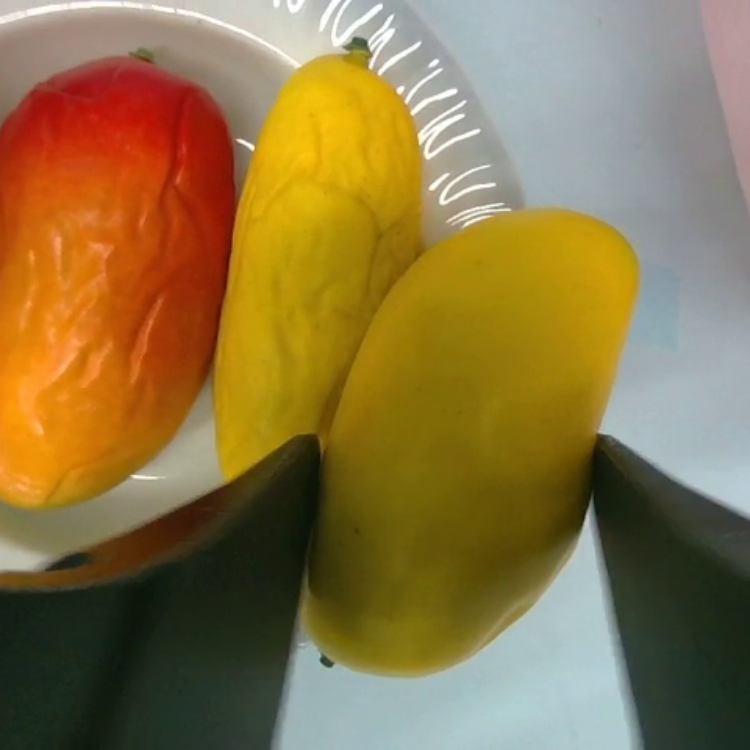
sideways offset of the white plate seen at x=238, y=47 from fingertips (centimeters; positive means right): -5.7
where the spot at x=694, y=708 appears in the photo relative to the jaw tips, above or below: below
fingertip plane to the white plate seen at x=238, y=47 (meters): 0.090
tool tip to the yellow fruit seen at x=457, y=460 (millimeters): 29
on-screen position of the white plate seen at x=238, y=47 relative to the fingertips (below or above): above
